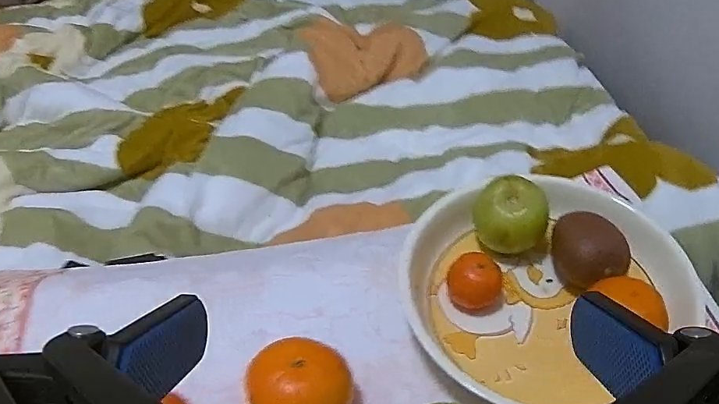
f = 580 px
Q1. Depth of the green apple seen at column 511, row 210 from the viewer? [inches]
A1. Roughly 14.8 inches.

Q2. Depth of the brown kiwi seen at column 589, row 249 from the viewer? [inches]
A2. Roughly 14.2 inches.

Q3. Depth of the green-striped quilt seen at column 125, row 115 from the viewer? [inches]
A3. Roughly 31.7 inches.

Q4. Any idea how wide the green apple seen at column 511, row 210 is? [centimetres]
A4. 5.1 centimetres or so.

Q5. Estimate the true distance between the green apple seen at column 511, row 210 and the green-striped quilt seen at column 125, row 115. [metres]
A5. Around 0.645 metres, point to point.

